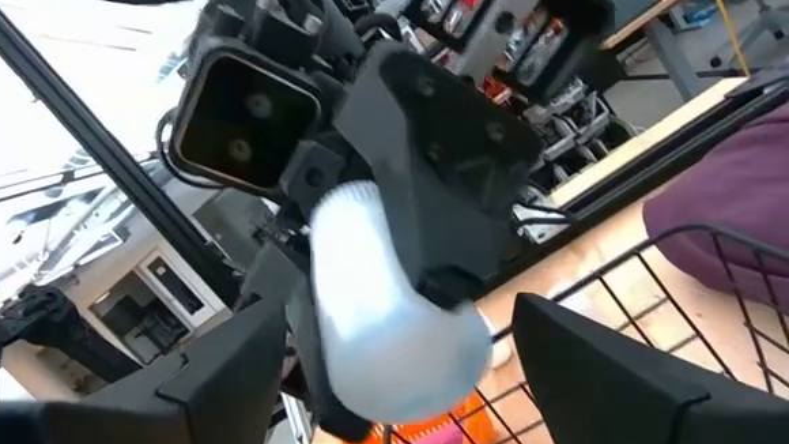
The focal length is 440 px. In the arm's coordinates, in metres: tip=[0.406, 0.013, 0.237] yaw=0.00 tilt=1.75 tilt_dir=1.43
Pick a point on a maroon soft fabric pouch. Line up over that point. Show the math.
Maroon soft fabric pouch: at (729, 192)
Going straight down, the gripper lands at: (398, 312)
Gap right in the image ~ 0.227 m
Gap up in the image ~ 0.223 m
Image right, in the arm's axes = (cos(yaw), sin(yaw)) = (cos(0.00), sin(0.00)) = (1.000, 0.000)
Image up, in the arm's axes = (-sin(yaw), cos(yaw)) = (0.000, 1.000)
Move = gap right * image right + gap up * image up = 0.227 * (1.000, 0.000) + 0.223 * (0.000, 1.000) = (0.227, 0.223) m
Goal = tip + move = (0.406, 0.013) + (0.227, 0.223) = (0.633, 0.236) m
Distance to move = sqrt(0.227**2 + 0.223**2) = 0.318 m
Lined up to begin with (within 0.02 m)? 0.318 >= 0.02, so no
